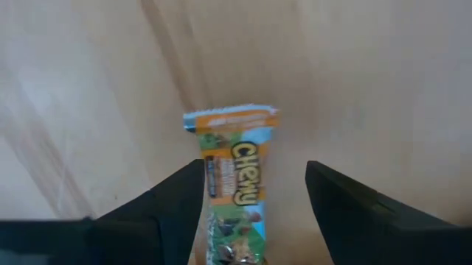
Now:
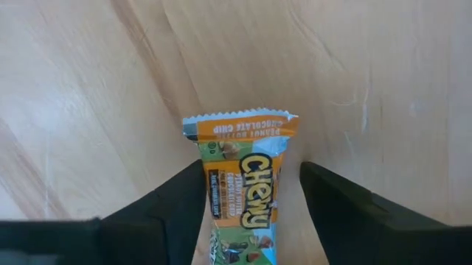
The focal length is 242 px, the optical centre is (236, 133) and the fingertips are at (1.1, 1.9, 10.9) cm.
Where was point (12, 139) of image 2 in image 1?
[36, 120]
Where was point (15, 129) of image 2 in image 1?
[40, 109]
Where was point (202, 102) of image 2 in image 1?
[211, 94]
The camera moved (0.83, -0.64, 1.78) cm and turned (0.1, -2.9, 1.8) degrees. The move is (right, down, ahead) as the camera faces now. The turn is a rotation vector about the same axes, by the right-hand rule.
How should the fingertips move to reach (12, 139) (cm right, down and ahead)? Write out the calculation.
In image 1: (36, 120)
Lens distortion: small
With the camera's turn undone = (36, 120) rotated by (-0.1, 2.9, -1.8) degrees = (56, 127)
Disparity in x = 56 - 12 = 44 px
Pixels from centre = 56 - 236 = -180 px
Depth = (focal length * move right - pixels from centre * move ahead) / disparity = (242 * 0.83 - (-180) * 1.78) / 44 = (200.86 - (-320.4)) / 44 = 521.26 / 44 = 11.8 cm
Right of the camera: about -11.1 cm
Down from the camera: about 0.3 cm
Offset = (right, down, depth) - fingertips = (-11.1, 0.3, 11.8) - (1.1, 1.9, 10.9) = (-12.2, -1.6, 0.9) cm
Between the fingers? no
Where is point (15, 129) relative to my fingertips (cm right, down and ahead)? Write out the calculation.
In image 1: (40, 109)
Lens distortion: small
With the camera's turn undone = (40, 109) rotated by (-0.1, 2.9, -1.8) degrees = (59, 116)
Disparity in x = 59 - 15 = 44 px
Pixels from centre = 59 - 236 = -177 px
Depth = (focal length * move right - pixels from centre * move ahead) / disparity = (242 * 0.83 - (-177) * 1.78) / 44 = (200.86 - (-315.06)) / 44 = 515.92 / 44 = 11.7 cm
Right of the camera = (x - centre x) * depth / focal length = (15 - 236) * 11.7 / 242 = -10.7 cm
Down from the camera = (y - centre y) * depth / focal length = (129 - 133) * 11.7 / 242 = -0.2 cm
Offset = (right, down, depth) - fingertips = (-10.7, -0.2, 11.7) - (1.1, 1.9, 10.9) = (-11.8, -2.1, 0.8) cm
Between the fingers? no
